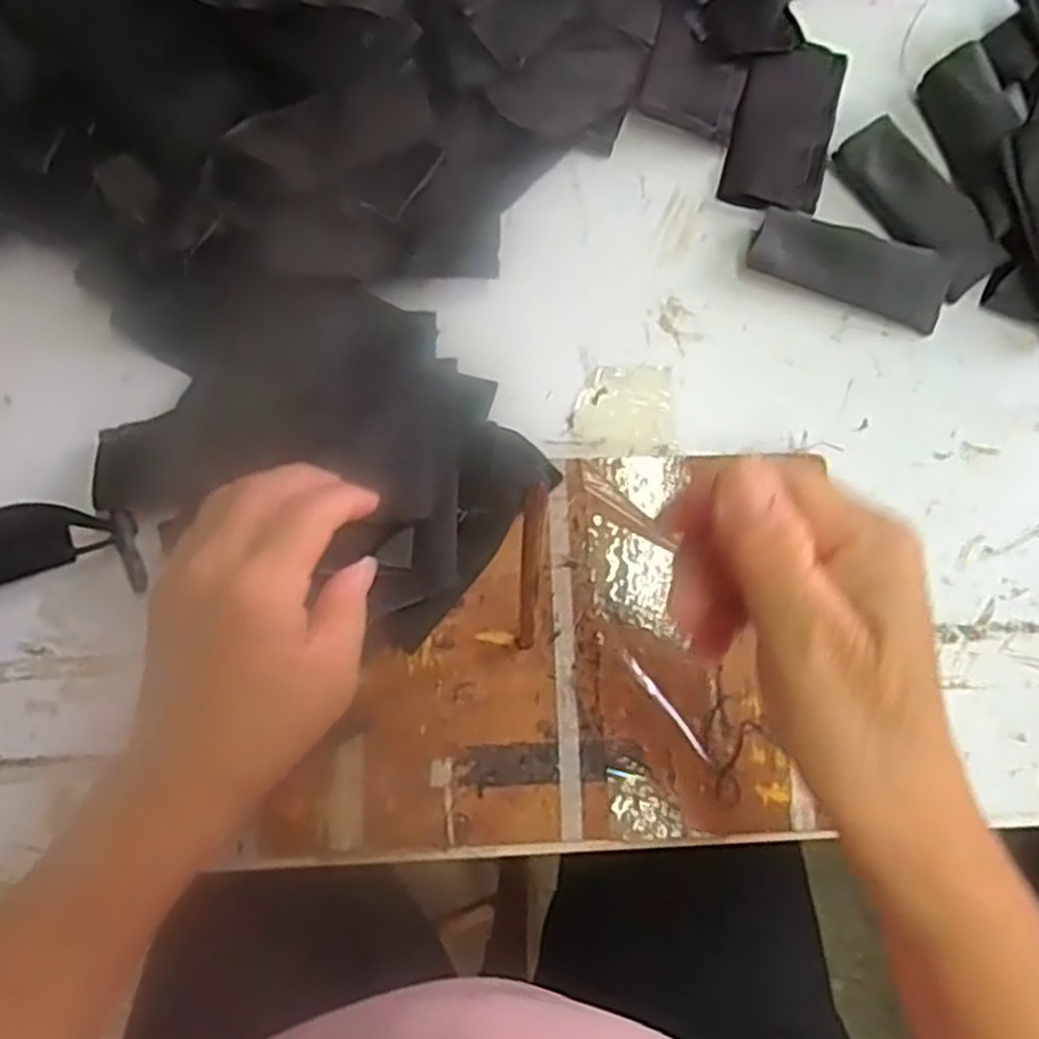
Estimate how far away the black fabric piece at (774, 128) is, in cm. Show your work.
Edges: (803, 44), (765, 208)
Actual size ~ 9.5 cm
Apparent size = sqrt((803 - 765)**2 + (208 - 44)**2) = 168 px
Focal length ~ 860 px
Depth = focal length * actual size / apparent size = 860 * 9.5 / 168 = 48.6 cm
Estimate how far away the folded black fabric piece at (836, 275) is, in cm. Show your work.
Edges: (759, 228), (945, 301)
Actual size ~ 10.4 cm
Apparent size = sqrt((945 - 759)**2 + (301 - 228)**2) = 200 px
Depth = focal length * actual size / apparent size = 860 * 10.4 / 200 = 44.7 cm
